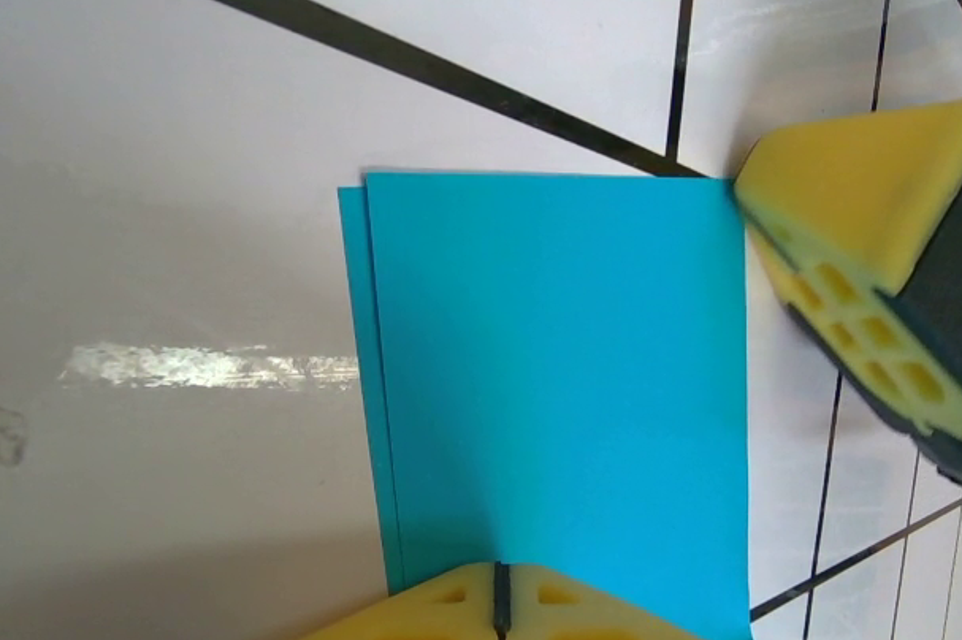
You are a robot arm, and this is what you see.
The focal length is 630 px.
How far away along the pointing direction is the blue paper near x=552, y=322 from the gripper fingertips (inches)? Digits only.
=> 0.9
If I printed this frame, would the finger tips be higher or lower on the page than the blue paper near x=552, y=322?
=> lower
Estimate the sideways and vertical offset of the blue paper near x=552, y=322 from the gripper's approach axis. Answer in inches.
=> right: 0.3; up: 1.4
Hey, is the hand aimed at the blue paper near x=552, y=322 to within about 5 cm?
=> yes
